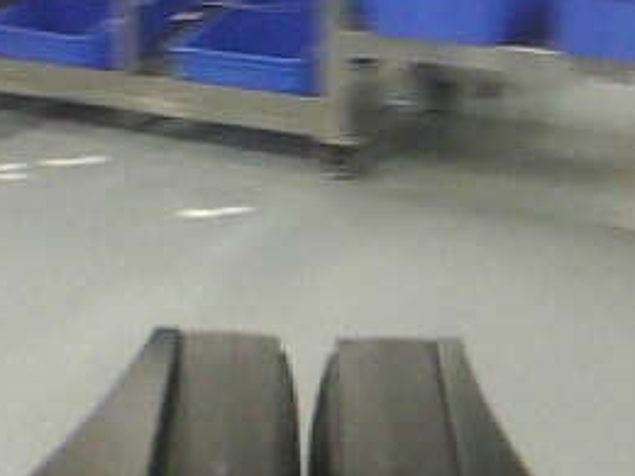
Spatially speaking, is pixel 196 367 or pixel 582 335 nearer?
pixel 196 367

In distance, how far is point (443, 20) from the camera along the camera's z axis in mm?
2570

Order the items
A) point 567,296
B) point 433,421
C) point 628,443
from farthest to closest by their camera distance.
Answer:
point 567,296 > point 628,443 > point 433,421

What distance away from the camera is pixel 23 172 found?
2.915 meters

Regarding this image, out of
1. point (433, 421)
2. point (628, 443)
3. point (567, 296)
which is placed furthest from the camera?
point (567, 296)

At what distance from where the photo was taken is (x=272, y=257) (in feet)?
8.106

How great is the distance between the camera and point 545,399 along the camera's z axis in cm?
199.4

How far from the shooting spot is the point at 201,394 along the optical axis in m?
0.109

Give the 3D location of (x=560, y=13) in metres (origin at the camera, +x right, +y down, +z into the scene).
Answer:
(0.509, -0.471, 2.514)

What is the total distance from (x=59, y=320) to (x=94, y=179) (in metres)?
0.706

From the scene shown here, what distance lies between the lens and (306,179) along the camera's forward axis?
112.08 inches

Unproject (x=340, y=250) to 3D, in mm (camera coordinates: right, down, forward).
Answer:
(49, 25, 2518)

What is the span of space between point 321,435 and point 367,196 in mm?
2671

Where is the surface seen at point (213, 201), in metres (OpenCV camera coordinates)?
(-0.236, -0.084, 2.748)

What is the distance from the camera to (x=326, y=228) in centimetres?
260.8

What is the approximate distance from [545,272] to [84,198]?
1.052 metres

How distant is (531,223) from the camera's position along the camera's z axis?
2648 mm

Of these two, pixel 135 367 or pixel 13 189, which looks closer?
pixel 135 367

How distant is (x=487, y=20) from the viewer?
2.508m

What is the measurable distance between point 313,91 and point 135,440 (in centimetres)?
275.7

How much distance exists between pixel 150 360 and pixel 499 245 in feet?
8.047
